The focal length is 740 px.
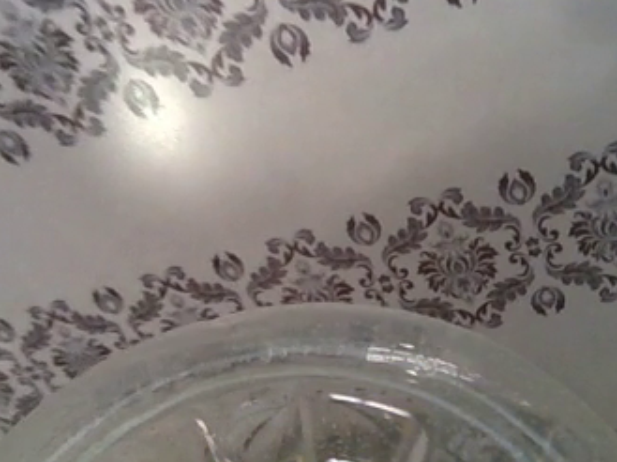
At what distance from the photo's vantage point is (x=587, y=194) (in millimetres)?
276

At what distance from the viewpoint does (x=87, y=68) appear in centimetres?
26.6

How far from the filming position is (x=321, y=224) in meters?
0.29

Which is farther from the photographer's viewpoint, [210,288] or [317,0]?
[210,288]

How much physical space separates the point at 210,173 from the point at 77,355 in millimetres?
122

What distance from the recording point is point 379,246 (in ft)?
0.97

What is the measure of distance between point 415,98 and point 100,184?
0.13m

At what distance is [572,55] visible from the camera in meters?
0.25

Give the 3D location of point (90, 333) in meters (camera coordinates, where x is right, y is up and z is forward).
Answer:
(-0.100, -0.047, 0.335)

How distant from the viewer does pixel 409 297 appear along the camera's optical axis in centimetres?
30.9

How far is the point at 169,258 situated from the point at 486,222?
0.424 ft

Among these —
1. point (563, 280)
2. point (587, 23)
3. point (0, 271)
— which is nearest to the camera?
point (587, 23)

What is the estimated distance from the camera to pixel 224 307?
32.0 cm

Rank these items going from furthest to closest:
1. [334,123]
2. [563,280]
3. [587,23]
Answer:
[563,280], [334,123], [587,23]

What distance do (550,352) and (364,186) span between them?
113mm

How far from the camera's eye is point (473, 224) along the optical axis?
28.7 cm

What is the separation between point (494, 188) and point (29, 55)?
0.18 metres

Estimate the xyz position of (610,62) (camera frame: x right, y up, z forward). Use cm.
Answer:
(10.1, 5.6, 24.9)

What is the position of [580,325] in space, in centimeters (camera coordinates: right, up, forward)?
(11.2, -3.9, 30.9)

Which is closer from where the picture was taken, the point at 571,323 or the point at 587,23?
the point at 587,23

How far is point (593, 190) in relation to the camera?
0.903ft

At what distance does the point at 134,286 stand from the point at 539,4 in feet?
0.64

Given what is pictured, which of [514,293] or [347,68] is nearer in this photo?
[347,68]
